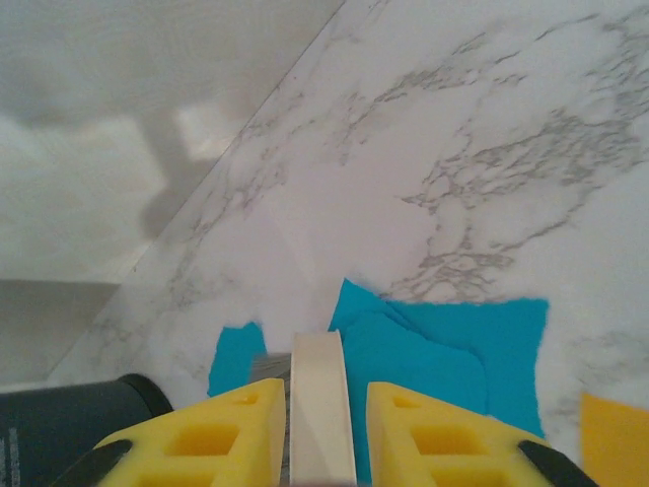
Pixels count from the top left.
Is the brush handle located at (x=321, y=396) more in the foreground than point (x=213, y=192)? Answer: Yes
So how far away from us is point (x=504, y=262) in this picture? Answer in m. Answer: 0.148 m
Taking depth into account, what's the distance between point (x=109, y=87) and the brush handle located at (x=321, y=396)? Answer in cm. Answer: 22.1 cm
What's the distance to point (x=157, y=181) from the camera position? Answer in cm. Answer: 30.3 cm
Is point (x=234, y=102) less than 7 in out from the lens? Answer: No
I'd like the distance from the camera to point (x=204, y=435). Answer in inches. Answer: 2.8 in
